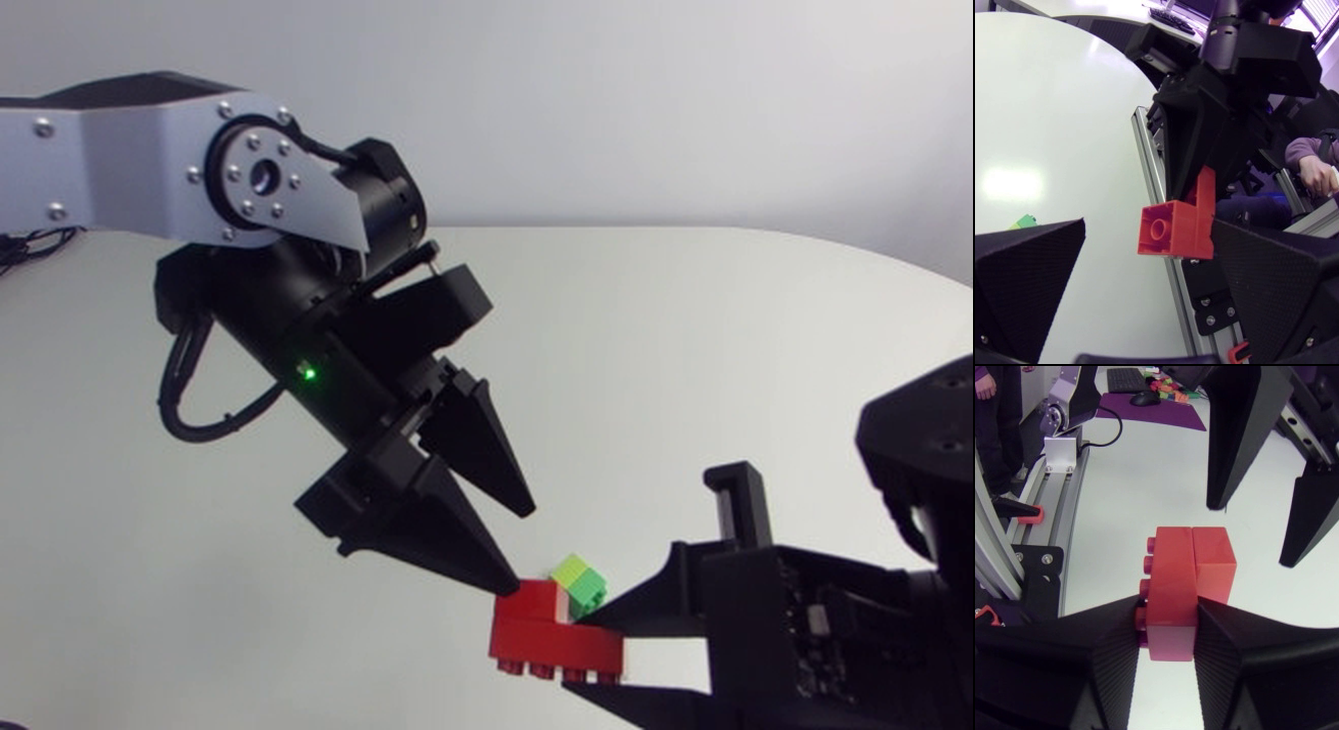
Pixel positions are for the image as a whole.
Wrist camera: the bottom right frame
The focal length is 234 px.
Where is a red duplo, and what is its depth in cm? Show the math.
Pixel: (1199, 570)
Edge pixels: (1196, 566), (1235, 563)
Size in the image = sqrt((1235 - 1196)**2 + (566 - 563)**2) = 39 px
Physical size ~ 2.2 cm
Distance = focal length * physical size / size in the image = 234 * 2.2 / 39 = 13.2 cm
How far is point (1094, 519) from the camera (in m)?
0.363
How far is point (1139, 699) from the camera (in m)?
0.219
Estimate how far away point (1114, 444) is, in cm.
51.2
